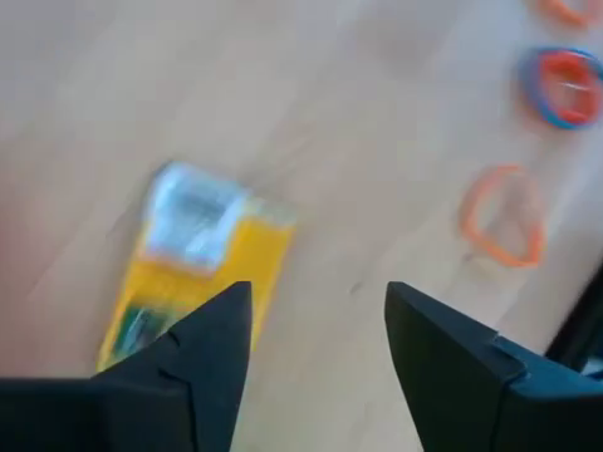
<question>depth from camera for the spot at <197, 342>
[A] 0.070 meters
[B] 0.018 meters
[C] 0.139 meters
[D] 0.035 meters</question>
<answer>A</answer>
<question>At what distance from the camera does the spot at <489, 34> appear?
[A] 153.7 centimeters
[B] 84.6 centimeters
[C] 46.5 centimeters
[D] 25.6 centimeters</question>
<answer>D</answer>
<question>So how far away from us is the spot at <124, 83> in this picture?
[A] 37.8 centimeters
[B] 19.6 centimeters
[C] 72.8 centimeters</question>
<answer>B</answer>
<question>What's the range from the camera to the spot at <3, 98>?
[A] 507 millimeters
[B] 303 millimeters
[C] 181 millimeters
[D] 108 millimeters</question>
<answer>C</answer>
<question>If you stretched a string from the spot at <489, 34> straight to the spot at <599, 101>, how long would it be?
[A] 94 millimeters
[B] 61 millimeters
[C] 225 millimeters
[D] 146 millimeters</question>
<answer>A</answer>
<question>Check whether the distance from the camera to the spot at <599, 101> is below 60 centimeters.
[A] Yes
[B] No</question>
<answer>A</answer>
